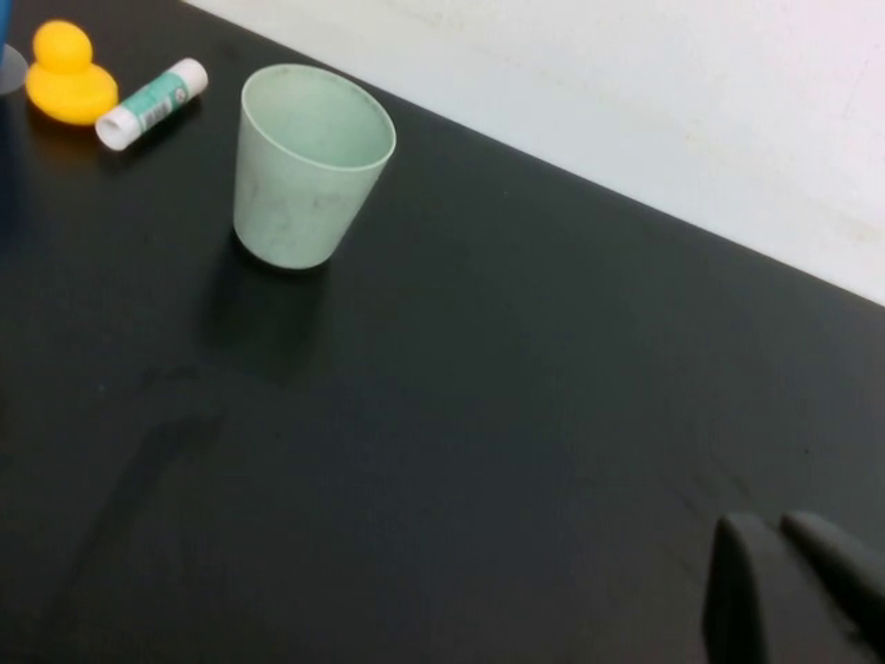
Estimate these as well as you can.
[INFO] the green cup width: 7 centimeters
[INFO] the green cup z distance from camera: 46 centimeters
